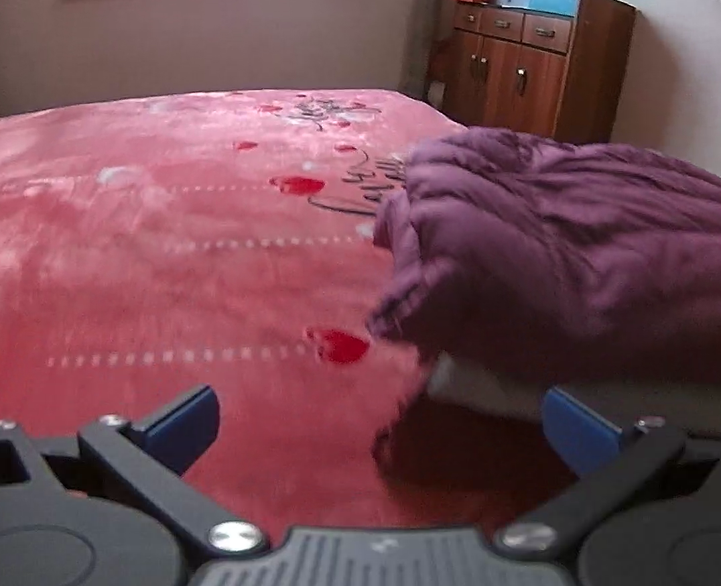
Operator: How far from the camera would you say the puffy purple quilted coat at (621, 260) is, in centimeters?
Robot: Roughly 24.7 centimeters.
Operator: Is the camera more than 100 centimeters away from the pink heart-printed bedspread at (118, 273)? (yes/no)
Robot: No.
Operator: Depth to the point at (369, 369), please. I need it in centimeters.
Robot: It's about 39.7 centimeters away.
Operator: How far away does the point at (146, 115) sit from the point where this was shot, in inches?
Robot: That's 40.7 inches.
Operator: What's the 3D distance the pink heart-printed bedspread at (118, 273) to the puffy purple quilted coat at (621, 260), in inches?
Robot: Estimated: 18.2 inches.
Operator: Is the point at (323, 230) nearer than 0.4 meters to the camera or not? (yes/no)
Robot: No.
